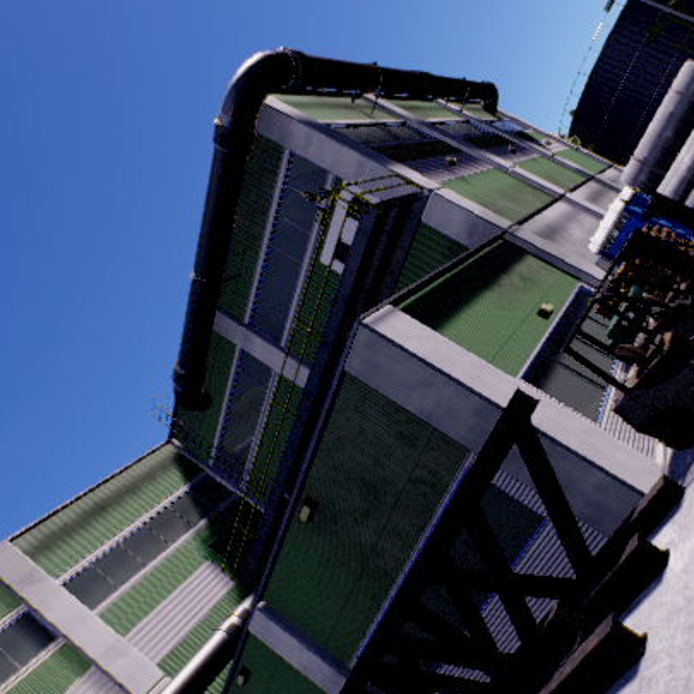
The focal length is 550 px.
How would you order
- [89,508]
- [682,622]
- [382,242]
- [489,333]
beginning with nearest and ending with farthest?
[682,622] → [489,333] → [382,242] → [89,508]

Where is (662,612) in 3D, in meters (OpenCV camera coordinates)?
(3.29, 2.76, 5.38)

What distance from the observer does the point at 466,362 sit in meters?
8.53

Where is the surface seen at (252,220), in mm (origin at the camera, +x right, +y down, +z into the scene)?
(-3160, -4483, 19744)

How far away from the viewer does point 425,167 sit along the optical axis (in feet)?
60.1

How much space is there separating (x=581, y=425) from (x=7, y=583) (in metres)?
20.2

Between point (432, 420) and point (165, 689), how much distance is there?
1453 cm

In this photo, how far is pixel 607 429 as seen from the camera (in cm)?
854

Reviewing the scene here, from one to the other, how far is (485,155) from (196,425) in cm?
1729

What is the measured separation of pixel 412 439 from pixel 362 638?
5.34 m

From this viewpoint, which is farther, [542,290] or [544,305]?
[542,290]

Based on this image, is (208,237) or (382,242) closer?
(382,242)

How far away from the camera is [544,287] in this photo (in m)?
12.8

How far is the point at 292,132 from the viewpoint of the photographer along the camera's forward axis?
17.3m

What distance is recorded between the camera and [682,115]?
2174 cm

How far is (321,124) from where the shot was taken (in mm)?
17584

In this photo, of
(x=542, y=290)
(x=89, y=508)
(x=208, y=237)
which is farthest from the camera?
(x=89, y=508)

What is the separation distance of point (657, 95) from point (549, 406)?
50479mm

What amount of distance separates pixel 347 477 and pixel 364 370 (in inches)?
96.9

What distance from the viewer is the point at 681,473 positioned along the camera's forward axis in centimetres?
698

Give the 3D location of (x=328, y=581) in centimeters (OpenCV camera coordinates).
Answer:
(-31, 485, 1171)

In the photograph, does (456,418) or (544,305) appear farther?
(544,305)

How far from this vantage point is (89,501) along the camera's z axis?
23.6 meters
